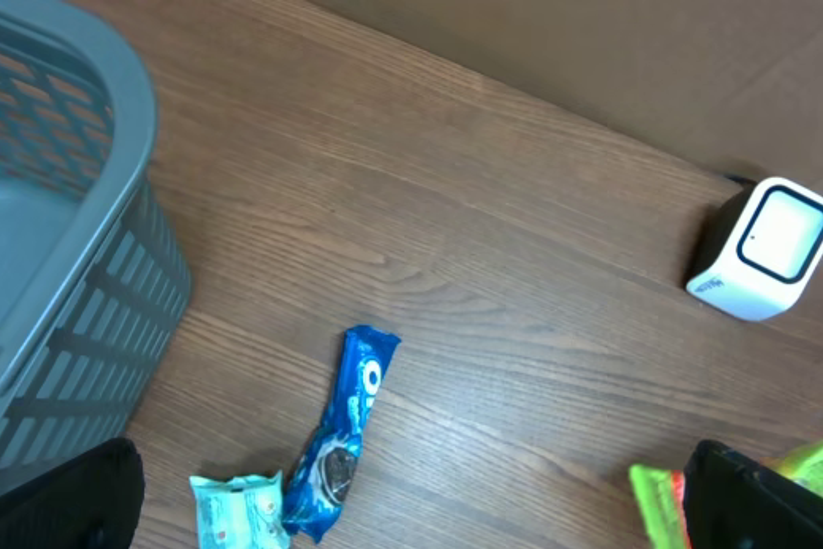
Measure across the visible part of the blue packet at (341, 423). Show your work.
Actual size ≈ 17.8 cm
Edge pixels: (303, 530), (375, 330)
Size in the image = √((375 - 303)² + (530 - 330)²) = 213 px
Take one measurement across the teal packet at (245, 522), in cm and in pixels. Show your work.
Actual size ≈ 6.7 cm
Edge pixels: (198, 525), (280, 521)
Size in the image = √((280 - 198)² + (525 - 521)²) = 82 px
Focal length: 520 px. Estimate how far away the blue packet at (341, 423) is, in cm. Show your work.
Depth = focal length × actual size / size in the image = 520 × 17.8 / 213 = 43.5 cm
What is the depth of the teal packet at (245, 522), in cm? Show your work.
Depth = focal length × actual size / size in the image = 520 × 6.7 / 82 = 42.5 cm
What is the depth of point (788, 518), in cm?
6.6
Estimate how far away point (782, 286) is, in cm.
50.2
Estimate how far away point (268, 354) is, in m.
0.480
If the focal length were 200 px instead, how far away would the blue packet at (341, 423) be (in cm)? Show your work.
Depth = focal length × actual size / size in the image = 200 × 17.8 / 213 = 16.7 cm
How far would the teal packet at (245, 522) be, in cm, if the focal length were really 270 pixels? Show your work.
Depth = focal length × actual size / size in the image = 270 × 6.7 / 82 = 22.1 cm
